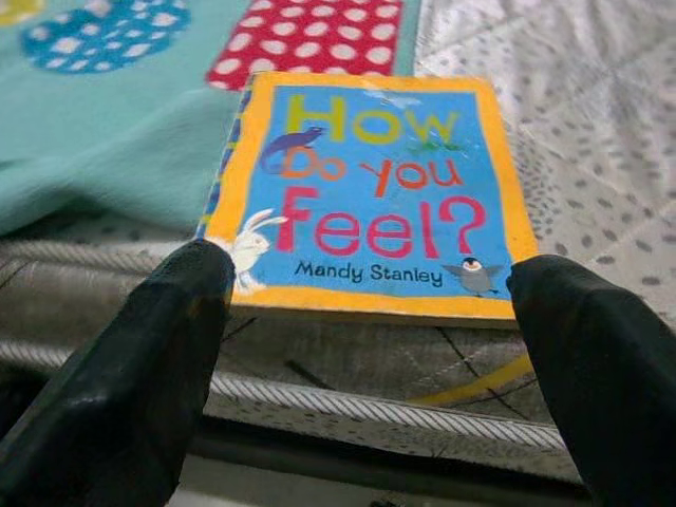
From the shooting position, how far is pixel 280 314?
0.655ft

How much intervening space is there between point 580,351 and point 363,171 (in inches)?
7.34

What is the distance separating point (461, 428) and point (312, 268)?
0.121 metres

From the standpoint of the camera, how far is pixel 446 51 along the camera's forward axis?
343 mm

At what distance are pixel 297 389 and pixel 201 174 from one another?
0.134m

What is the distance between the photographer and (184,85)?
1.053 ft

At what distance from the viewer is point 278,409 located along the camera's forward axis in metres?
0.264

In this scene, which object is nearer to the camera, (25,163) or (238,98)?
(25,163)

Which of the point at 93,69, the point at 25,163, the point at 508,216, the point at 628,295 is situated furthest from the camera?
the point at 93,69

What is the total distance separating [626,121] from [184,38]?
13.48 inches

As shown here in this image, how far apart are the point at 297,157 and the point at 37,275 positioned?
0.159 metres

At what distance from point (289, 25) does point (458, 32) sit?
0.143m

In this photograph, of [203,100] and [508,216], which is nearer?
[508,216]

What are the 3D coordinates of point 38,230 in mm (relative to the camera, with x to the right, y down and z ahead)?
(-172, -11, 245)

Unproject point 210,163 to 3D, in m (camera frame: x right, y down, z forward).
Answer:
(-0.076, -0.052, 0.254)

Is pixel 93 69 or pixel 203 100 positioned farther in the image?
pixel 93 69

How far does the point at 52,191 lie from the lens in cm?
22.1

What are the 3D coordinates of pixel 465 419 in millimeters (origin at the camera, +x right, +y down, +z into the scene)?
(67, 90, 229)

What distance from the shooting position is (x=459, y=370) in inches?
8.22

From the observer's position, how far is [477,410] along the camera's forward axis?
0.223 meters

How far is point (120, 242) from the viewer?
0.236m

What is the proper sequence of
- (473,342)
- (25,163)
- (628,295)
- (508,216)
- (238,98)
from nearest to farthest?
(628,295)
(473,342)
(508,216)
(25,163)
(238,98)

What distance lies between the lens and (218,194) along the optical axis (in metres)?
0.237
